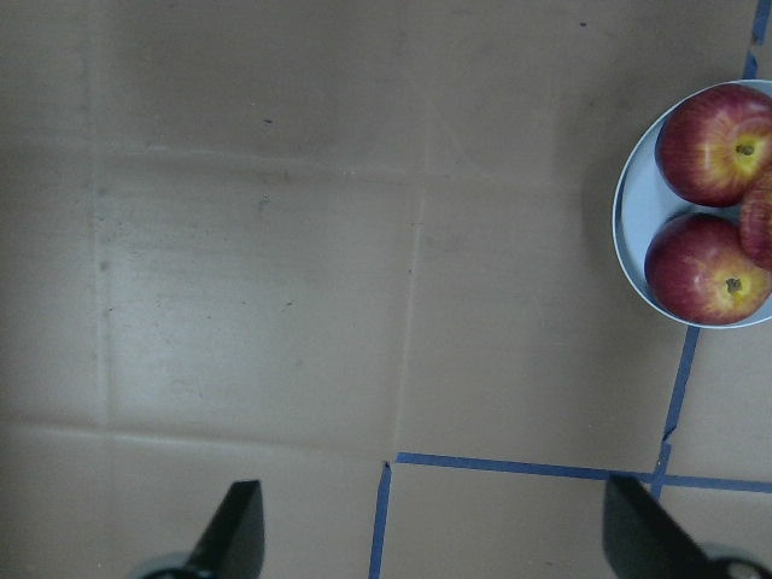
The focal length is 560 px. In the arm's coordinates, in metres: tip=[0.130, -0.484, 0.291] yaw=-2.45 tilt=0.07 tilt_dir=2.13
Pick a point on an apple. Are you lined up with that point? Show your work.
Apple: pixel (703, 278)
Where the gripper would land: (406, 296)
Gap right in the image ~ 0.199 m
Gap up in the image ~ 0.021 m
Image right, in the arm's axes = (cos(yaw), sin(yaw)) = (cos(-2.45), sin(-2.45)) = (-0.770, -0.638)
Image up, in the arm's axes = (-sin(yaw), cos(yaw)) = (0.638, -0.770)
Move = gap right * image right + gap up * image up = 0.199 * (-0.770, -0.638) + 0.021 * (0.638, -0.770) = (-0.140, -0.143) m
New position = tip + move = (0.130, -0.484) + (-0.140, -0.143) = (-0.010, -0.627) m
Length of the move = sqrt((-0.140)**2 + (-0.143)**2) = 0.200 m
Lined up (within 0.02 m)? 0.200 >= 0.02, so no
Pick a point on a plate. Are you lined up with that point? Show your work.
Plate: pixel (647, 202)
Where the gripper would land: (406, 296)
Gap right in the image ~ 0.184 m
Gap up in the image ~ 0.071 m
Image right, in the arm's axes = (cos(yaw), sin(yaw)) = (cos(-2.45), sin(-2.45)) = (-0.770, -0.638)
Image up, in the arm's axes = (-sin(yaw), cos(yaw)) = (0.638, -0.770)
Move = gap right * image right + gap up * image up = 0.184 * (-0.770, -0.638) + 0.071 * (0.638, -0.770) = (-0.096, -0.172) m
New position = tip + move = (0.130, -0.484) + (-0.096, -0.172) = (0.034, -0.656) m
Length of the move = sqrt((-0.096)**2 + (-0.172)**2) = 0.197 m
Lined up (within 0.02 m)? 0.197 >= 0.02, so no
